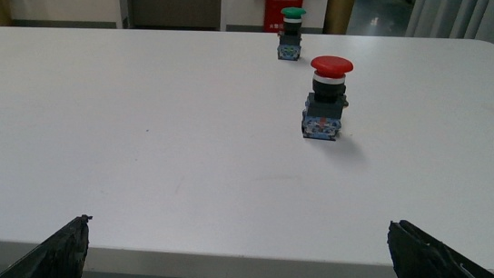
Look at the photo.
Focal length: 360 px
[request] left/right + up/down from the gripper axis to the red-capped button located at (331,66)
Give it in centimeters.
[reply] right by 10.9 and down by 3.2
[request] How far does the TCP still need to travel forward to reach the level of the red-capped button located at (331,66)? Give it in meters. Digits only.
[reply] 0.249
